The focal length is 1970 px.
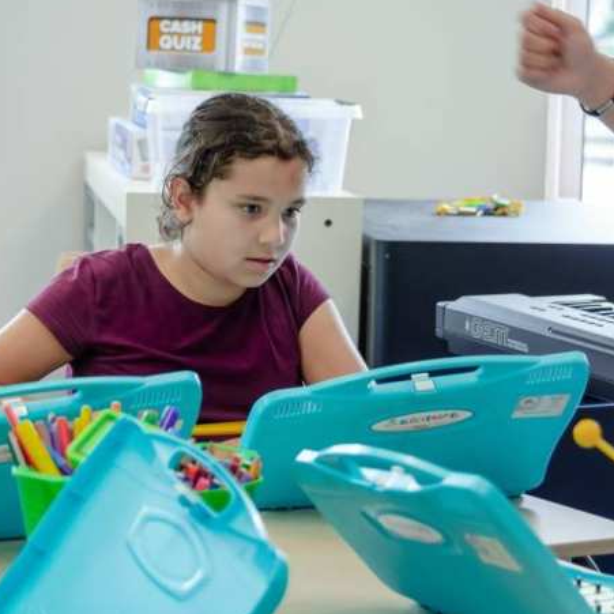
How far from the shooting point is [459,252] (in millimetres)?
3256

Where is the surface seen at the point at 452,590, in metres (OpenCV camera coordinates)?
(0.11, 0.22, 1.52)

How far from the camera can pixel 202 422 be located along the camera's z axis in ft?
7.86

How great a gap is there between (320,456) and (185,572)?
223 millimetres

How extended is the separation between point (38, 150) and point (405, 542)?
2.78 m

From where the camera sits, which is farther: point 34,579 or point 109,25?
point 109,25

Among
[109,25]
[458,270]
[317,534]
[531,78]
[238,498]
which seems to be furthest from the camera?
[109,25]

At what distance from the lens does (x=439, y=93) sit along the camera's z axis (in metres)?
4.23

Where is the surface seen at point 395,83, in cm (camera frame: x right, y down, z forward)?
(19, -48, 422)

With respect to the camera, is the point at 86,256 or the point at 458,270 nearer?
the point at 86,256

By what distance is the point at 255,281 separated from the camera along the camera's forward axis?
2.36m

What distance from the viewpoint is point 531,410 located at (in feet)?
6.22

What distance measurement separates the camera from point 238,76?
3.31 meters

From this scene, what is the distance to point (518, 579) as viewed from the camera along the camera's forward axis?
4.55 feet

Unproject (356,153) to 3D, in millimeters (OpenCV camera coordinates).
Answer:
(106, -333, 4261)

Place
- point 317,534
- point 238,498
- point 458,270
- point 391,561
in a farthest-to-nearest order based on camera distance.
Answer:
point 458,270 > point 317,534 > point 391,561 > point 238,498

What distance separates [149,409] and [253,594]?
0.68 m

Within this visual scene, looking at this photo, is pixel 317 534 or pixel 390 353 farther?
pixel 390 353

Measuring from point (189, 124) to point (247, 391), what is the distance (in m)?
0.35

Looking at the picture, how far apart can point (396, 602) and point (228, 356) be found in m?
0.85

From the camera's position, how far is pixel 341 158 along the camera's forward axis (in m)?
3.44

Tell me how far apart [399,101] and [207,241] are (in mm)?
1900

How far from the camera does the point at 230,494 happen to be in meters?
1.29
